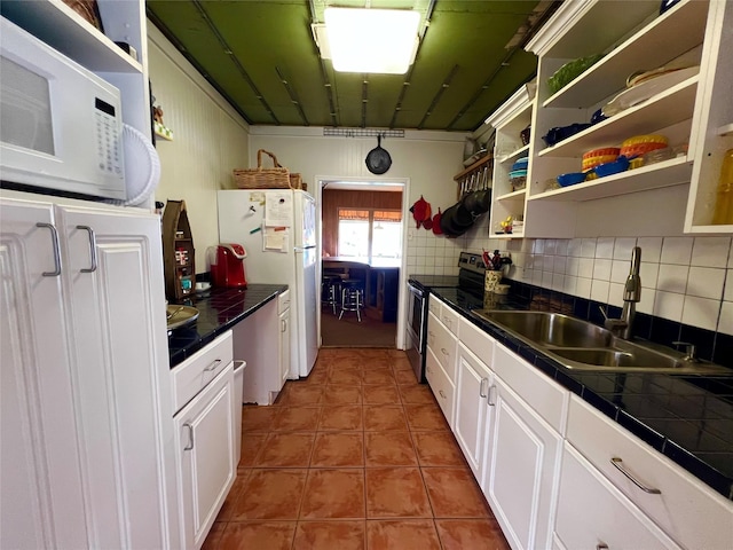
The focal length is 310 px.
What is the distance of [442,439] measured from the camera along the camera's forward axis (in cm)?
199

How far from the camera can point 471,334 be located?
164cm

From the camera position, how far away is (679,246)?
1170mm

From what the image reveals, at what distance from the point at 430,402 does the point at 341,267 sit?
10.4 feet

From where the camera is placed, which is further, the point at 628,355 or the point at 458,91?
the point at 458,91

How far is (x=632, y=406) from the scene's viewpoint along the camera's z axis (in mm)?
730

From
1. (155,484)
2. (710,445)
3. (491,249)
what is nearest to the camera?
(710,445)

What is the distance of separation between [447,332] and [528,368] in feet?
3.11

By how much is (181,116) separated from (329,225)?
16.9 ft

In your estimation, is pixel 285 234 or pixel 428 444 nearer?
pixel 428 444

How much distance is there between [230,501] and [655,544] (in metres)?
1.62

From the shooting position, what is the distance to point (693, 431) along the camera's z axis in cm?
64

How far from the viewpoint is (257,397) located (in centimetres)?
236

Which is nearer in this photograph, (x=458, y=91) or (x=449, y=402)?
(x=449, y=402)

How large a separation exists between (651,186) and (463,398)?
1324 millimetres

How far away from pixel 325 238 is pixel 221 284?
4893 mm

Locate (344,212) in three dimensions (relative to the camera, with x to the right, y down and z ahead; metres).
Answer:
(-0.53, -1.47, 7.22)

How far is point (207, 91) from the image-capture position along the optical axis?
2322 millimetres

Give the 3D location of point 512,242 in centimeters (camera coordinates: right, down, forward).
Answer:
(117, -26, 246)

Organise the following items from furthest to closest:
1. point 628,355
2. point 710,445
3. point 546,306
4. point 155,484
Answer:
point 546,306, point 628,355, point 155,484, point 710,445

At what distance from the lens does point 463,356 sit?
5.74 feet

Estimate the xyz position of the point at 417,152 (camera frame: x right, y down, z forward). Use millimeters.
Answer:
(555, -1328, 3336)

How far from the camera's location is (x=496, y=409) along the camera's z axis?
4.46ft
